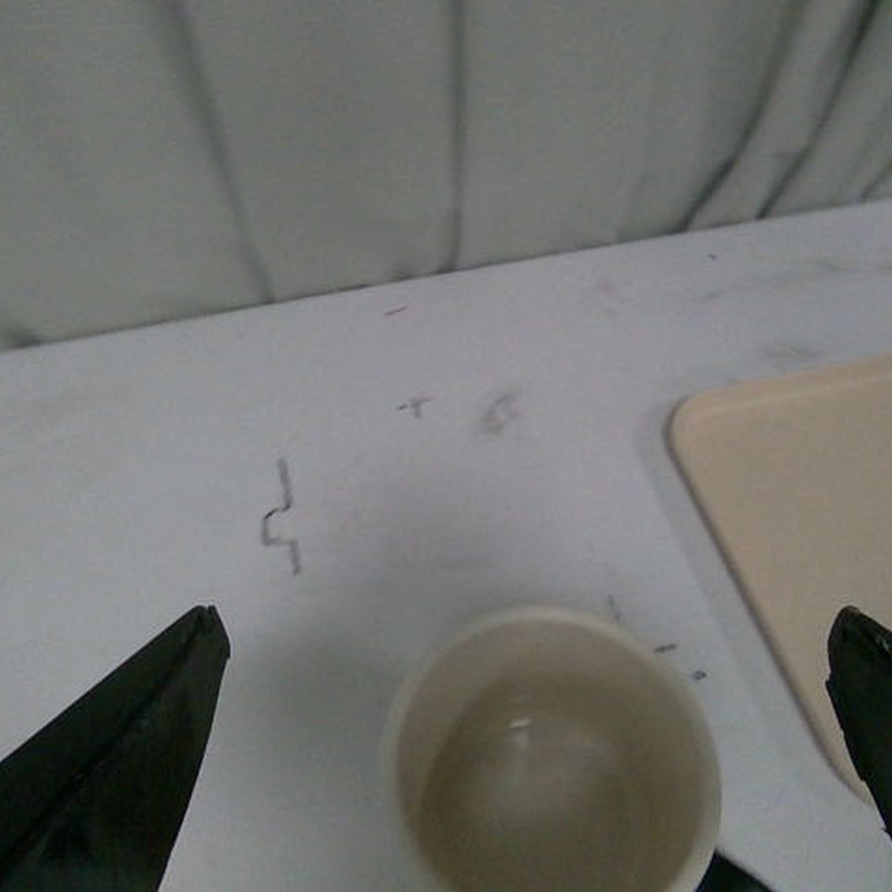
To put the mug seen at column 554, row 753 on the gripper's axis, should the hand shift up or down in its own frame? down
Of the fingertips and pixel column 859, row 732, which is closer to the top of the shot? the fingertips
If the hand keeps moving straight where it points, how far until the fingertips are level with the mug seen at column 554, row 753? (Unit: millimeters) about 116 mm
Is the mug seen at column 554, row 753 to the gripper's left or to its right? right
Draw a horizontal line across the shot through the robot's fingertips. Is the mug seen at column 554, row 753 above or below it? below
